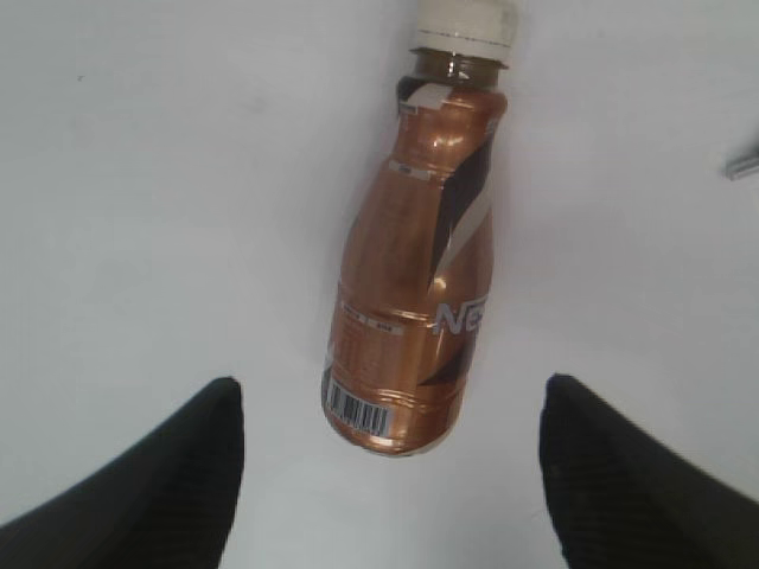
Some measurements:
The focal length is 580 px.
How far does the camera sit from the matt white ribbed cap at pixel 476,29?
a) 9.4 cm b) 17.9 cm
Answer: b
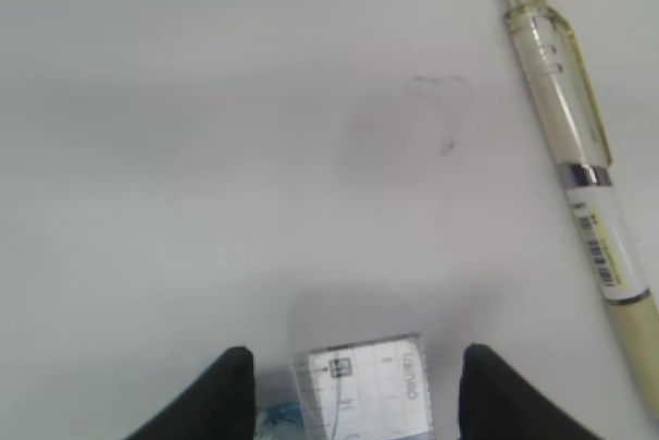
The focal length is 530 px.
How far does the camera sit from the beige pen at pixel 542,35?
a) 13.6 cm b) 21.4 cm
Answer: a
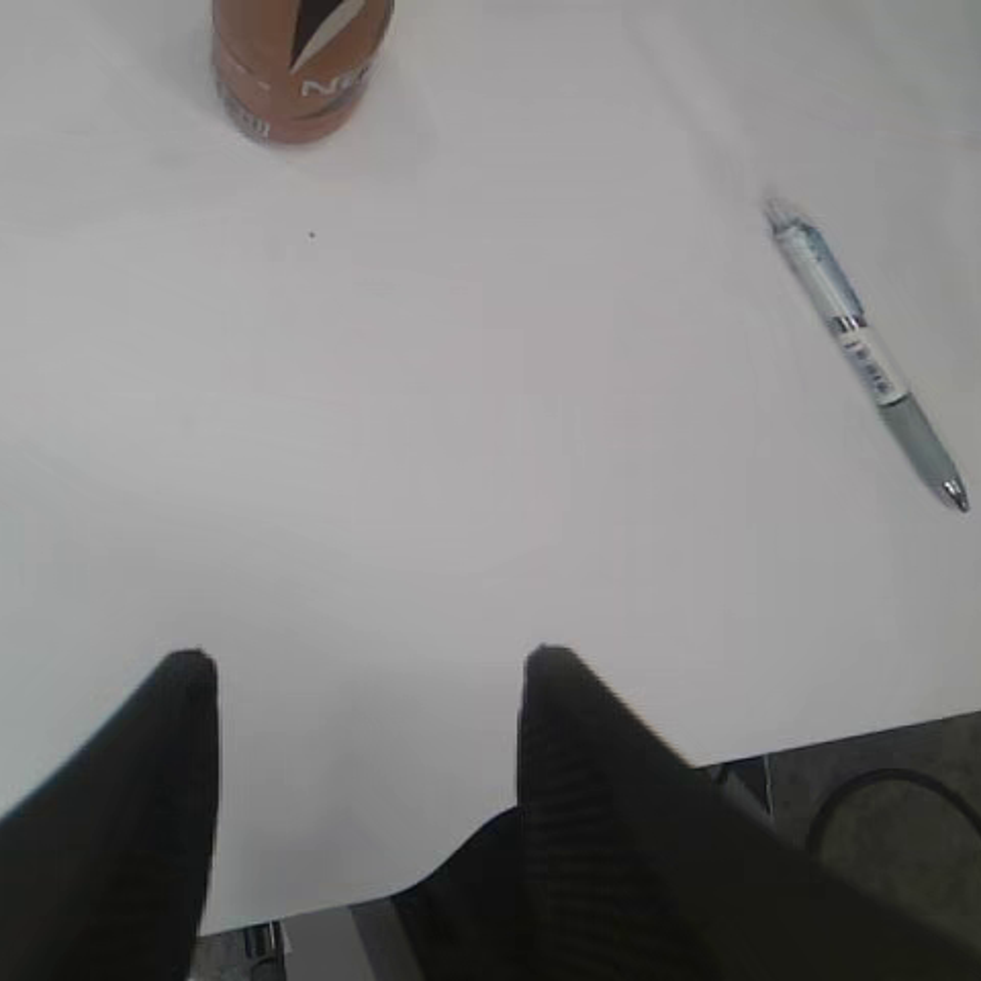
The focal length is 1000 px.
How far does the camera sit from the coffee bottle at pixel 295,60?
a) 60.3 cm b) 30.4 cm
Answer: b
